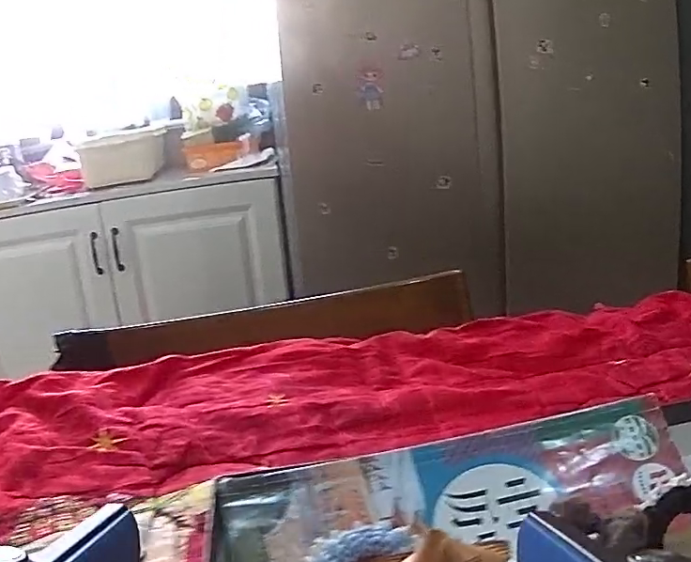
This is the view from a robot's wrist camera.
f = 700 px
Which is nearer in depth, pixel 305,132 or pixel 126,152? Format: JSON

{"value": "pixel 305,132"}

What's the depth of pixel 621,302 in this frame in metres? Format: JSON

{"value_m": 1.54}

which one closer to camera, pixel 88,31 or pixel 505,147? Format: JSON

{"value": "pixel 505,147"}

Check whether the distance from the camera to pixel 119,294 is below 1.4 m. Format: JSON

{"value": false}

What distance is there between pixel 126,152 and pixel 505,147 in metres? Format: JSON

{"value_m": 0.97}

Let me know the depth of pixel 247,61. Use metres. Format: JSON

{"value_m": 2.04}

